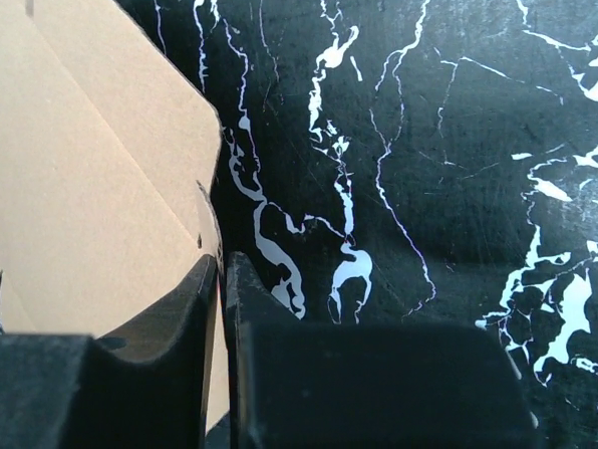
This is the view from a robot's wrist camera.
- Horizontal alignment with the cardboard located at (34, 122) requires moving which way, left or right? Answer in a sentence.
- Measured against the claw, the cardboard located at (34, 122) lies left.
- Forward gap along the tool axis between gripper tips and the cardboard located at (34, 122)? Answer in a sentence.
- Along the gripper's pointing direction, the cardboard located at (34, 122) lies ahead of the fingertips by 16.9 centimetres.
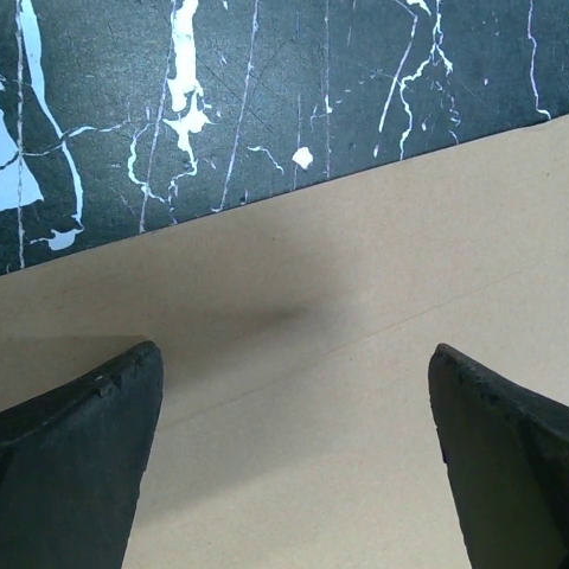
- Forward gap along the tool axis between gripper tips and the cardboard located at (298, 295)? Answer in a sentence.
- Along the gripper's pointing direction, the cardboard located at (298, 295) lies ahead of the fingertips by 2.4 centimetres.
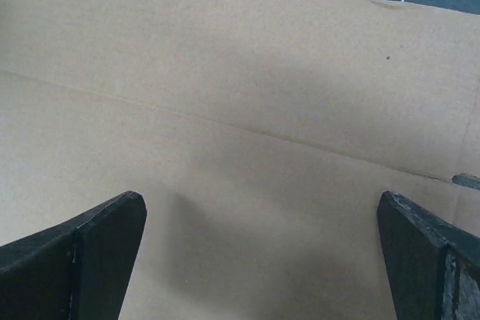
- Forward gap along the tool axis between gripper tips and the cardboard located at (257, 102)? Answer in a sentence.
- Along the gripper's pointing direction, the cardboard located at (257, 102) lies ahead of the fingertips by 4.3 centimetres.
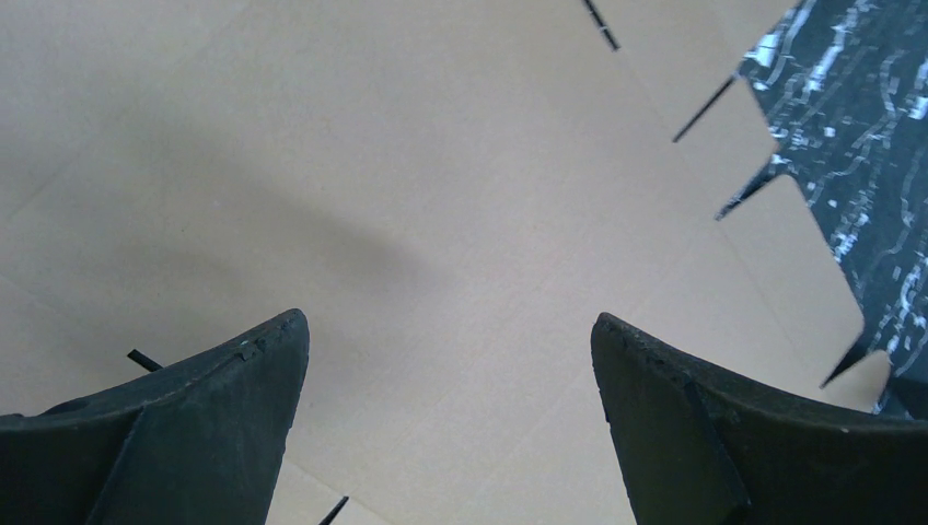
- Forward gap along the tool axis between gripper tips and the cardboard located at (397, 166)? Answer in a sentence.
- Along the gripper's pointing direction, the cardboard located at (397, 166) lies ahead of the fingertips by 8.9 centimetres.
